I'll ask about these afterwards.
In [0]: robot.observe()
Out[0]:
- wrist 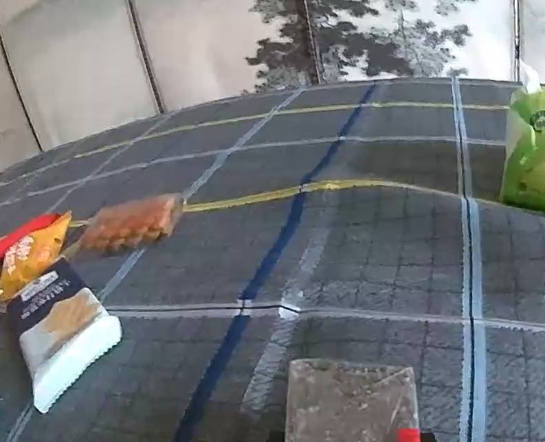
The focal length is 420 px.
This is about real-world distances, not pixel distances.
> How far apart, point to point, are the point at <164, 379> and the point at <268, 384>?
2.0 in.
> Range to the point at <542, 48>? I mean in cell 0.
32.7 in.
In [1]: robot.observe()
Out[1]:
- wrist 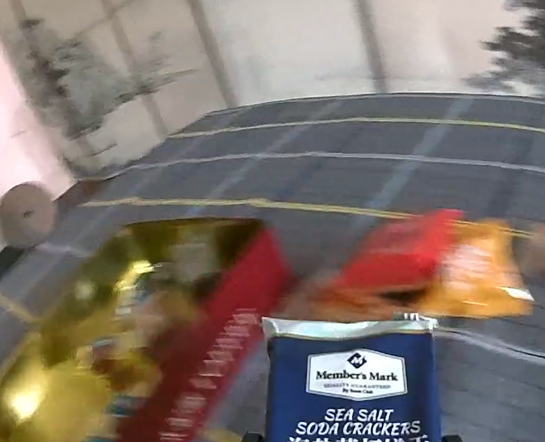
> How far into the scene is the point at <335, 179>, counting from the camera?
16.9 in.
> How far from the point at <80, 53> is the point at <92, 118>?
13.6 in.
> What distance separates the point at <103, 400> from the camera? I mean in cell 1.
10.8 in.
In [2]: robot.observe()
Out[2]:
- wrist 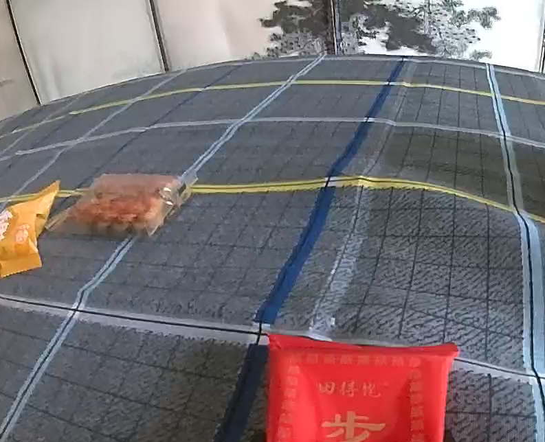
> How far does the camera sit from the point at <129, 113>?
18.4 in.
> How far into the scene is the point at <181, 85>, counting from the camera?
20.5 in.
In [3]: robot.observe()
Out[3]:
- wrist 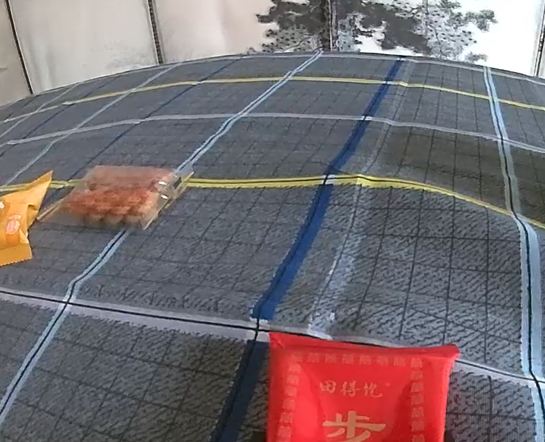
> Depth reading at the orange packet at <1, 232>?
9.0 in.
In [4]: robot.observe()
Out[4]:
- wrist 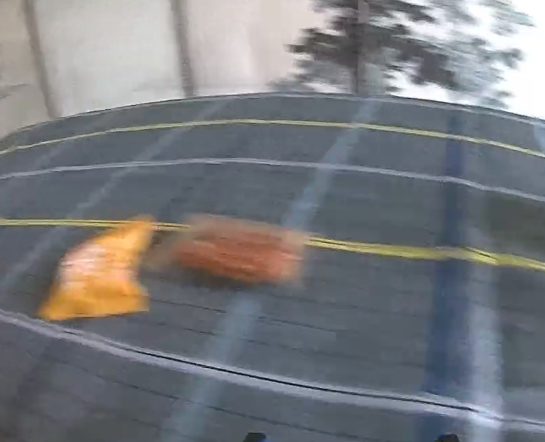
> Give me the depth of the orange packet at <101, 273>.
9.2 in.
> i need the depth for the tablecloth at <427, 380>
6.6 in.
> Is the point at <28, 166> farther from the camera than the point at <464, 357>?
Yes.
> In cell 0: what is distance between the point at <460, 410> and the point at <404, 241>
4.0 in.
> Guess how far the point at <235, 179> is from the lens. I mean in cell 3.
10.1 in.
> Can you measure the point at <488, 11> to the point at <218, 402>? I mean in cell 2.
39.2 in.
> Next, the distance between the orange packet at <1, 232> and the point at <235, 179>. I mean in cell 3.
6.1 in.
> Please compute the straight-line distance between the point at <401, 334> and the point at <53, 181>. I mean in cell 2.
13.2 in.
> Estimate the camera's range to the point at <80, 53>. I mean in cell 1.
65.0 in.
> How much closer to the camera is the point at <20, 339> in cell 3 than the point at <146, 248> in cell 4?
4.5 in.
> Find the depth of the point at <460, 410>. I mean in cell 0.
4.7 in.
